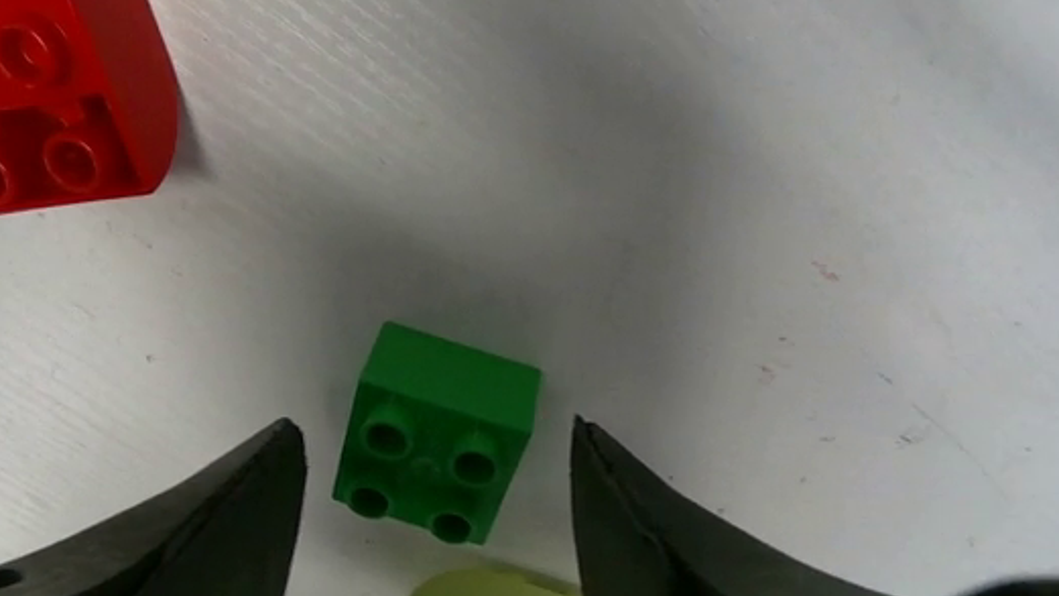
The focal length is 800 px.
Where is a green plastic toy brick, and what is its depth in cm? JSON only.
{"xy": [440, 428], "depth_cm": 13.9}
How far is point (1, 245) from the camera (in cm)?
15.5
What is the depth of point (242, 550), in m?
0.11
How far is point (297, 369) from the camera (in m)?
0.16
